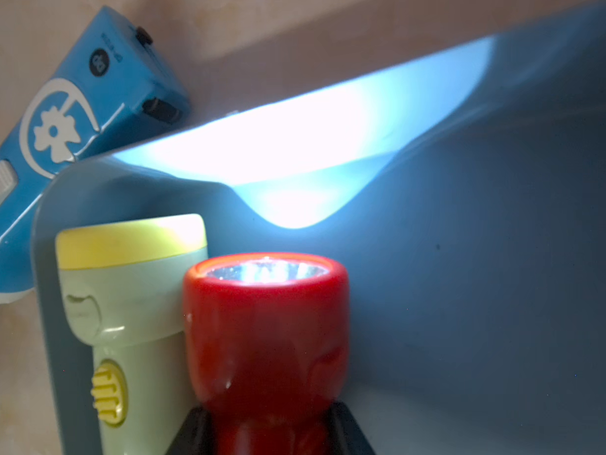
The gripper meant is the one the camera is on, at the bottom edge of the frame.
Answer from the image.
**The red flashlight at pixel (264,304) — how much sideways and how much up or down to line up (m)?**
left 0.002 m, up 0.041 m

